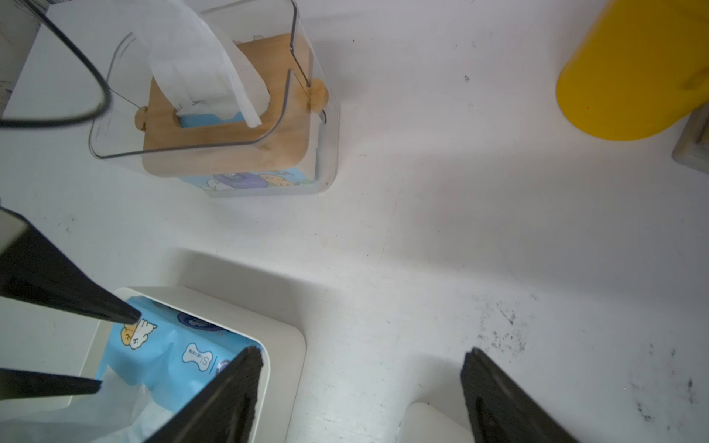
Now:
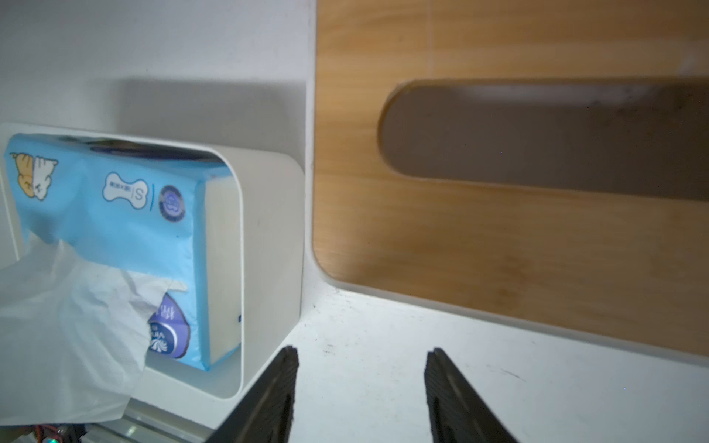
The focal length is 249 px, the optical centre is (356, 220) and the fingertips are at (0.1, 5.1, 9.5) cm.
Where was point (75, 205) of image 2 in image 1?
[160, 360]
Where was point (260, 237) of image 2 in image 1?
[271, 398]
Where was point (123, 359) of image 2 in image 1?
out of view
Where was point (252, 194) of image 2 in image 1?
[274, 369]
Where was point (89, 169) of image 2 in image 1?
[177, 337]
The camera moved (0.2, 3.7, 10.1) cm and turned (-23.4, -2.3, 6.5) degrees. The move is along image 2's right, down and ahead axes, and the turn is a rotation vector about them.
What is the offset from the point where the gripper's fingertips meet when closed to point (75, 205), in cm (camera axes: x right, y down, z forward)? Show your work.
In image 1: (160, 360)
Lens distortion: small
Without the rotation = (160, 360) rotated by (23.4, 2.3, -6.5) degrees = (209, 261)
Disparity in x = 209 - 75 = 134 px
Pixels from centre = 209 - 356 = -147 px
Depth = (focal length · move right - pixels from centre · move ahead) / disparity = (249 · 0.2 - (-147) · 10.1) / 134 = (49.8 - (-1484.7)) / 134 = 1534.5 / 134 = 11.5 cm
Right of the camera = (x - centre x) · depth / focal length = (75 - 356) · 11.5 / 249 = -13.0 cm
Down from the camera = (y - centre y) · depth / focal length = (205 - 220) · 11.5 / 249 = -0.7 cm
From the fingertips = (right, down, depth) - fingertips = (-13.0, -0.7, 11.5) - (0.1, 5.1, 9.5) = (-13.1, -5.8, 2.0) cm
Would the fingertips close on that exact spot? no
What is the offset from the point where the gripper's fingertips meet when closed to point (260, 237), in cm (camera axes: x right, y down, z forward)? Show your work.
In image 1: (271, 398)
Lens distortion: small, but non-square pixels can throw off triangulation
Depth by eye ≈ 12.1 cm
Right of the camera = (x - centre x) · depth / focal length = (260 - 356) · 12.1 / 249 = -4.7 cm
Down from the camera = (y - centre y) · depth / focal length = (237 - 220) · 12.1 / 249 = 0.8 cm
From the fingertips = (right, down, depth) - fingertips = (-4.7, 0.8, 12.1) - (0.1, 5.1, 9.5) = (-4.8, -4.3, 2.6) cm
Would the fingertips close on that exact spot? no
